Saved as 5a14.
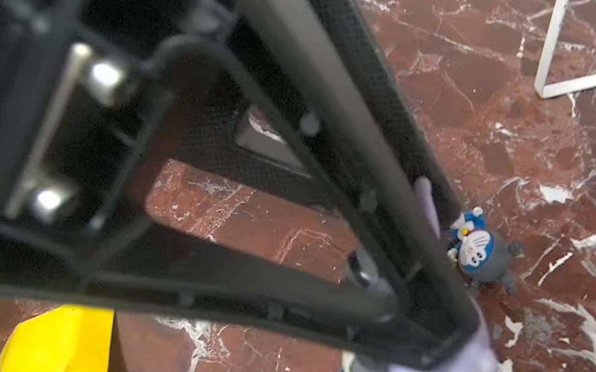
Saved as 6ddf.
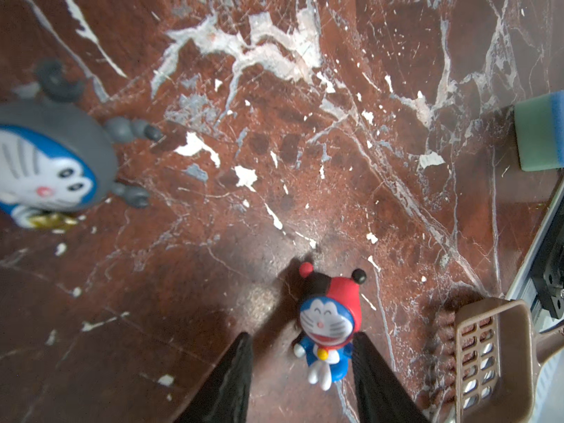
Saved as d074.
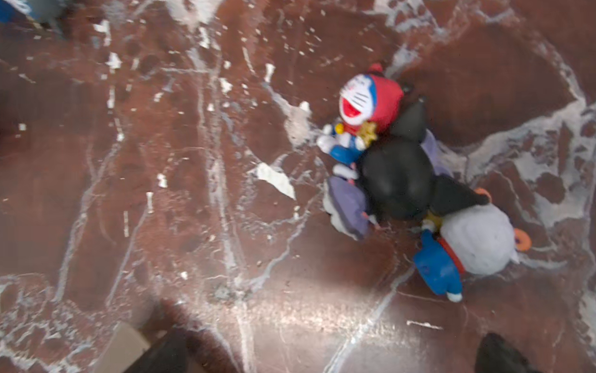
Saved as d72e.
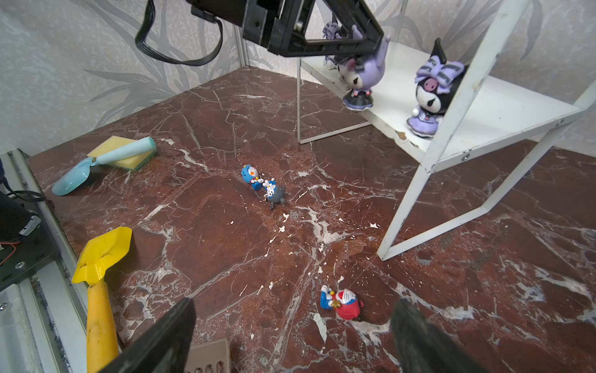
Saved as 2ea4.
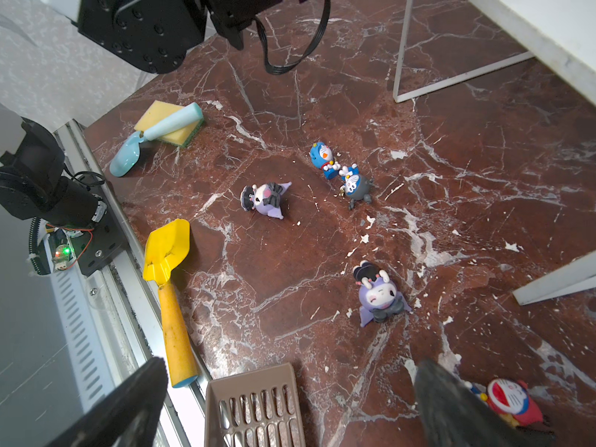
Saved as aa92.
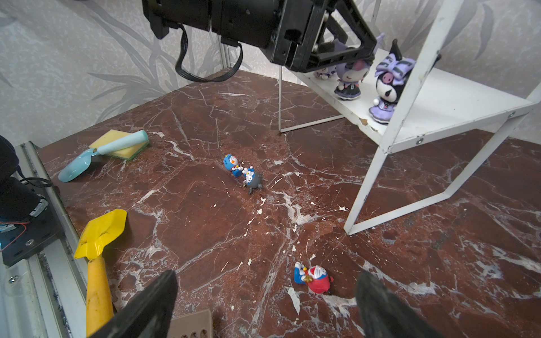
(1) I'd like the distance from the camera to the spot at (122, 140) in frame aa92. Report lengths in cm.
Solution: 43.6 cm
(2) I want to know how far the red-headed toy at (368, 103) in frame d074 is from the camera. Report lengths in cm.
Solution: 14.3 cm
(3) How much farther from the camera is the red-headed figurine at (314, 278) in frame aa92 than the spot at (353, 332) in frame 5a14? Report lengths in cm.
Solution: 15.0 cm
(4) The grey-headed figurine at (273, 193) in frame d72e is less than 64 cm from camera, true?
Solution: Yes
